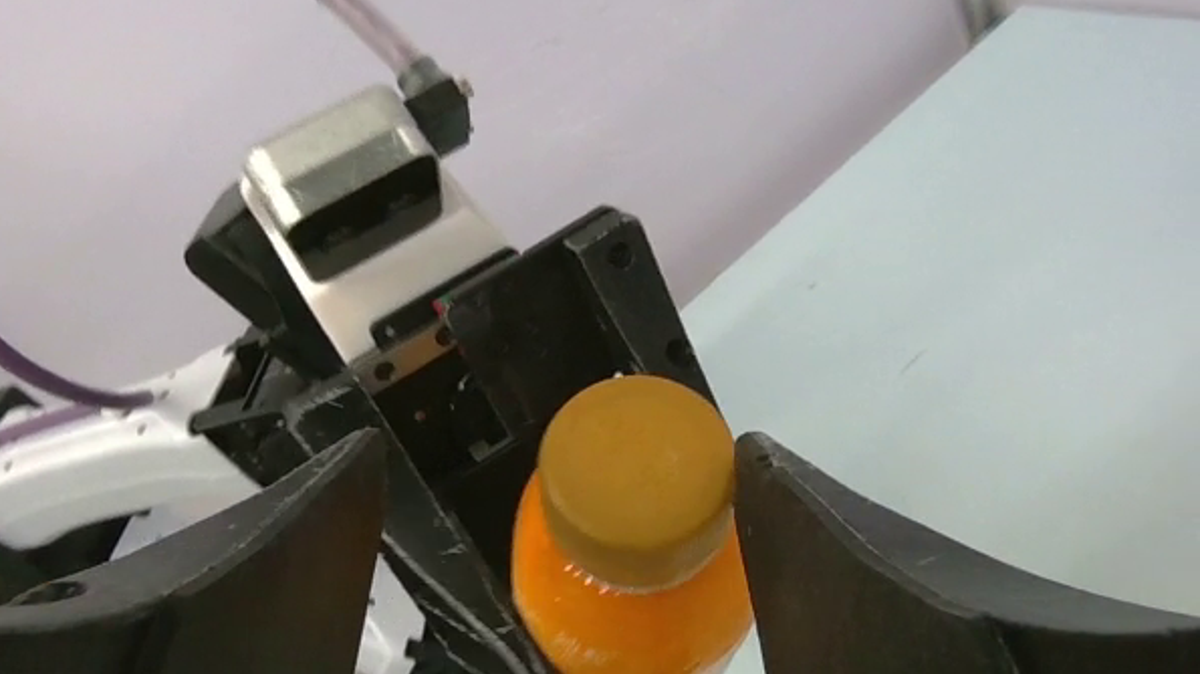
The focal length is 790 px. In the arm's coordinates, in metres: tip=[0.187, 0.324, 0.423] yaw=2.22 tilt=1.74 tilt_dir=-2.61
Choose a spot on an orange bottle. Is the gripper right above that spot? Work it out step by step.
Orange bottle: pixel (632, 602)
Going straight down, the gripper lands: below the picture
Gap right in the picture ≈ -0.003 m
Gap up in the picture ≈ -0.017 m (measured in the arm's xy plane; from this camera angle, the point appears above the landing spot)
Picture right, in the arm's axes = (cos(yaw), sin(yaw)) = (cos(2.22), sin(2.22)) = (-0.605, 0.797)
Picture up, in the arm's axes = (-sin(yaw), cos(yaw)) = (-0.797, -0.605)
Move = gap right × picture right + gap up × picture up = -0.003 × (-0.605, 0.797) + (-0.017) × (-0.797, -0.605) = (0.015, 0.008) m
New position = tip + move = (0.187, 0.324) + (0.015, 0.008) = (0.202, 0.332) m
Length of the move = √(0.015² + 0.008²) = 0.017 m
Lined up (within 0.02 m)? 0.017 < 0.02, so yes
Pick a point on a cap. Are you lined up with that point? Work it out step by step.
Cap: pixel (638, 451)
Going straight down, the gripper lands: below the picture
Gap right in the picture ≈ 0.014 m
Gap up in the picture ≈ -0.004 m
Picture right, in the arm's axes = (cos(yaw), sin(yaw)) = (cos(2.22), sin(2.22)) = (-0.605, 0.797)
Picture up, in the arm's axes = (-sin(yaw), cos(yaw)) = (-0.797, -0.605)
Move = gap right × picture right + gap up × picture up = 0.014 × (-0.605, 0.797) + (-0.004) × (-0.797, -0.605) = (-0.005, 0.014) m
New position = tip + move = (0.187, 0.324) + (-0.005, 0.014) = (0.182, 0.338) m
Length of the move = √((-0.005)² + 0.014²) = 0.015 m
Lined up (within 0.02 m)? 0.015 < 0.02, so yes
